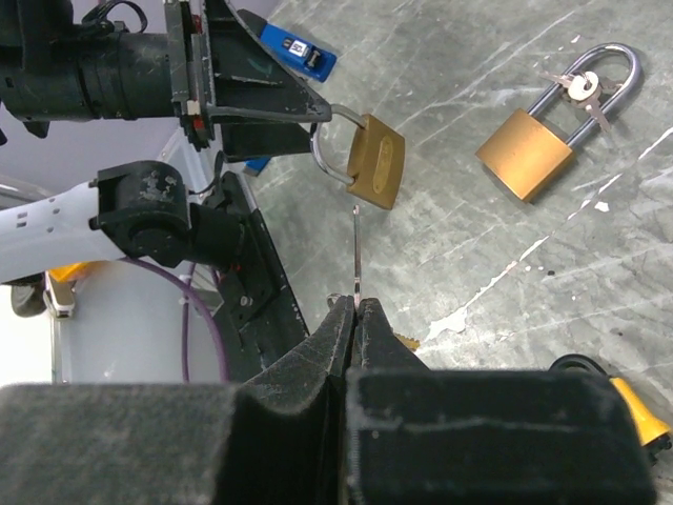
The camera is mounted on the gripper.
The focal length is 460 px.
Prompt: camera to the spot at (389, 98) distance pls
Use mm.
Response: Somewhere near 428 mm.

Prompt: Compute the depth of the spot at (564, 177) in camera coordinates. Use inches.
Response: Close to 11.6 in.

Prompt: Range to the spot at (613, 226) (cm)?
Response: It's roughly 26.6 cm from the lens.

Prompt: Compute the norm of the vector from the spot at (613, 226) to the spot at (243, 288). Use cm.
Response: 36.2 cm

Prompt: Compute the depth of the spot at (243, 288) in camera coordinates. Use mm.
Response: Somewhere near 501 mm.

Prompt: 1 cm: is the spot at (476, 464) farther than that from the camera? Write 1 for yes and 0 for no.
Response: 1

